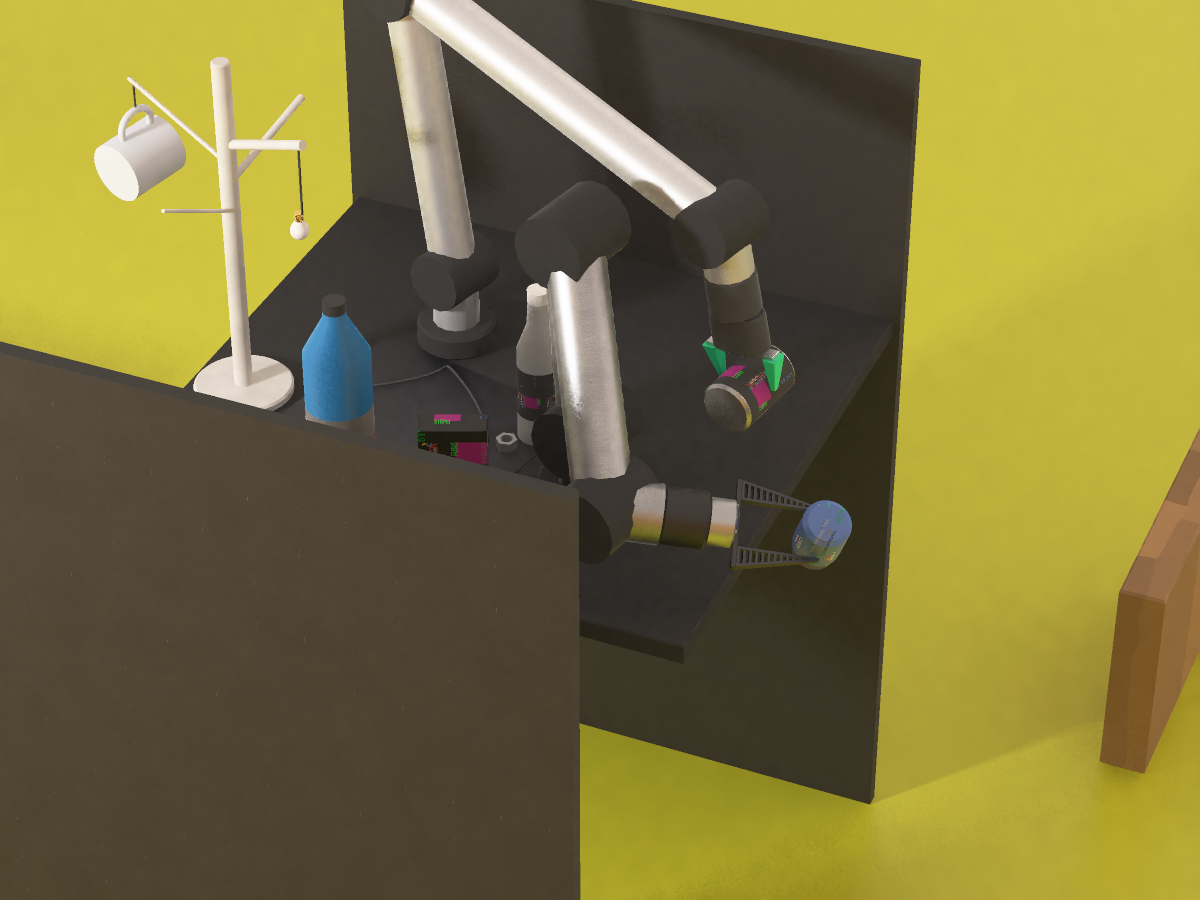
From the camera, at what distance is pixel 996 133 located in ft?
23.001

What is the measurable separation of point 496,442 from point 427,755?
2.271 ft

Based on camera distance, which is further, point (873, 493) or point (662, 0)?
point (662, 0)

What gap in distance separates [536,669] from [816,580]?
4.484 ft

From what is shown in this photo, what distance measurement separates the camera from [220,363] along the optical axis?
470.9cm

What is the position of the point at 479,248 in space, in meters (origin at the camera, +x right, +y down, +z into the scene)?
(-0.165, -0.277, 4.695)

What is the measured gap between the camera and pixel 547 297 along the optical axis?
430.5cm

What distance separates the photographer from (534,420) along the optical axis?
4.549 m

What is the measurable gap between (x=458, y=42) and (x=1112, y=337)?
2302 mm

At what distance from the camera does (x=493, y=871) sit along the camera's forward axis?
4.048m

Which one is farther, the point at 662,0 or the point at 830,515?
the point at 662,0

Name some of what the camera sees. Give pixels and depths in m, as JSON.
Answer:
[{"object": "nut", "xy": [506, 442], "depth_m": 4.558}, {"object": "bulb", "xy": [299, 227], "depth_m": 4.421}]

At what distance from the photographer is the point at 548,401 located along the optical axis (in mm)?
4534

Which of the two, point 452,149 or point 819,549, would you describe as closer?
point 819,549

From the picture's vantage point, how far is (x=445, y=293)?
184.12 inches

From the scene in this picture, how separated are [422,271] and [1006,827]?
135.7 centimetres

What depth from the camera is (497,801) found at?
13.055 ft

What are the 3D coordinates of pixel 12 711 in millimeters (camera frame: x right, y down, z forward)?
(-728, 324, 4239)
